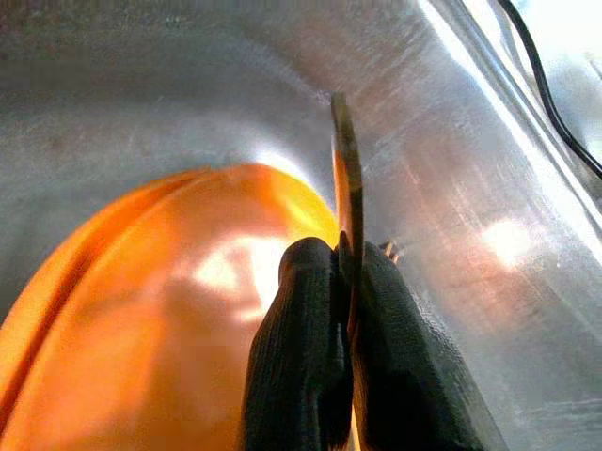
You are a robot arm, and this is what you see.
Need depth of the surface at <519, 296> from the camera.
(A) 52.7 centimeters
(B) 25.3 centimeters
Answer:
(B) 25.3 centimeters
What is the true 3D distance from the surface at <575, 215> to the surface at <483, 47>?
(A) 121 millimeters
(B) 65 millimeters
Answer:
(A) 121 millimeters
